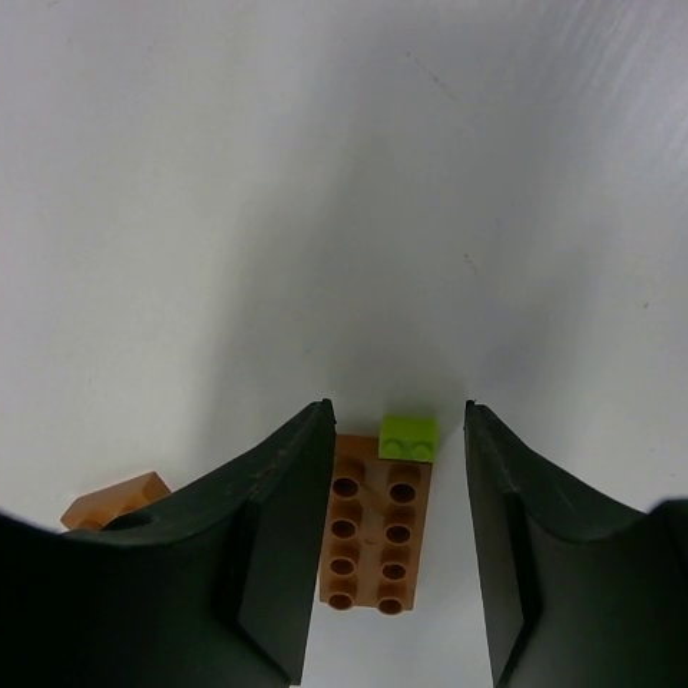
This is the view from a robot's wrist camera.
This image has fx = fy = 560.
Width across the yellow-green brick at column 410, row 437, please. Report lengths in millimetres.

16 millimetres.

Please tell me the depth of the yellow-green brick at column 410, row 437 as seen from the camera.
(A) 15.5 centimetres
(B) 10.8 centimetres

(A)

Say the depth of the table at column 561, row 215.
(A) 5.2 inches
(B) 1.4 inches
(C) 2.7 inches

(A)

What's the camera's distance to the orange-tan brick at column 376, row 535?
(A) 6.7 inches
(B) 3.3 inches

(A)

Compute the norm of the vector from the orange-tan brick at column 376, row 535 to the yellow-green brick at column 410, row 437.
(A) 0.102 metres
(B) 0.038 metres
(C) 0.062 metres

(B)

